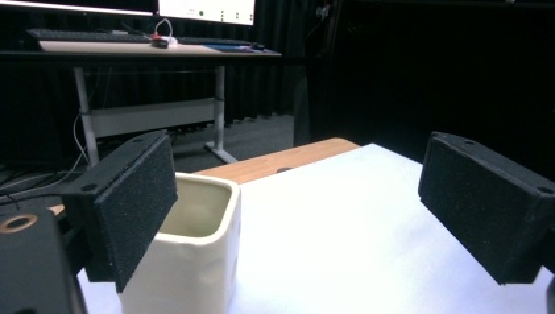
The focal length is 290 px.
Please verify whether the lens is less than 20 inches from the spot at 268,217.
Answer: Yes
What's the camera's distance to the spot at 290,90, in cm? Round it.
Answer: It's roughly 286 centimeters from the lens.
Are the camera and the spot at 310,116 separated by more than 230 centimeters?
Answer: No
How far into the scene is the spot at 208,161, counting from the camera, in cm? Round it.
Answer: Close to 190 centimeters.
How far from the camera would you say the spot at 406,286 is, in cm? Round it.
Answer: About 30 centimeters.
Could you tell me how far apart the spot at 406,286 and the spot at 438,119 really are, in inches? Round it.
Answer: Roughly 43 inches in a straight line.
